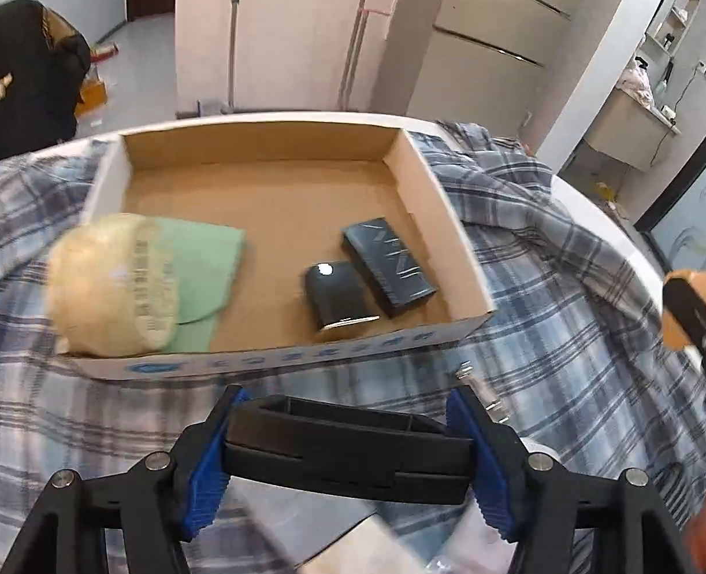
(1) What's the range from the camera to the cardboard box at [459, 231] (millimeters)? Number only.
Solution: 229
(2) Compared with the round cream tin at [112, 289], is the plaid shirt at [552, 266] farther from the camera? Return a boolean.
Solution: True
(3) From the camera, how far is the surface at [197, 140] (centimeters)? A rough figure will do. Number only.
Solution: 24
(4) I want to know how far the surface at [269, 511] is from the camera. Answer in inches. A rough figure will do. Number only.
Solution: 5
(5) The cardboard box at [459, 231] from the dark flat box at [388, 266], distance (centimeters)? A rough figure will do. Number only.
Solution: 5
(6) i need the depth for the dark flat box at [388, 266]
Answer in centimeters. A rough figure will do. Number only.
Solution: 23
